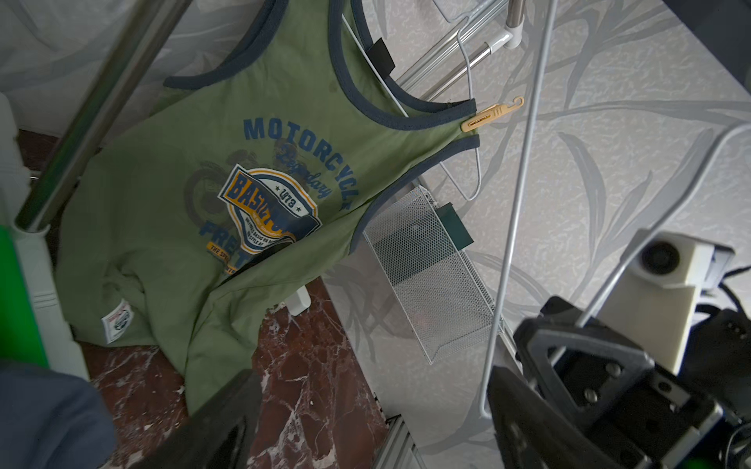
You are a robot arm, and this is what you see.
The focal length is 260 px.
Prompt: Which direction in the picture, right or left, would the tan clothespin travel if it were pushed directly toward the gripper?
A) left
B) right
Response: A

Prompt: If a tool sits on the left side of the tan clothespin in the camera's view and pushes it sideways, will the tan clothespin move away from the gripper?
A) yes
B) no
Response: A

